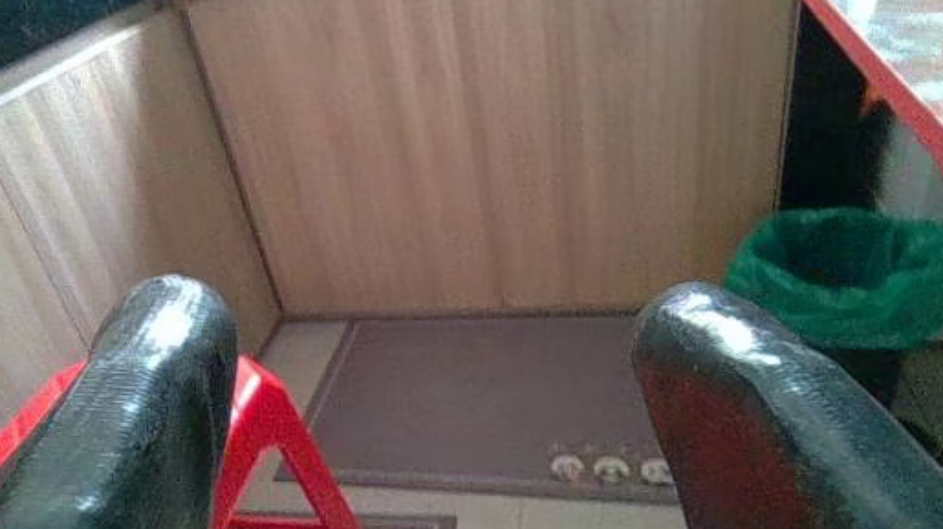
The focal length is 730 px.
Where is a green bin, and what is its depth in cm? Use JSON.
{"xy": [854, 271], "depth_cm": 103.4}
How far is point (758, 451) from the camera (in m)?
0.07
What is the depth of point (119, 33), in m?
1.11
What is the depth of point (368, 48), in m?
1.23
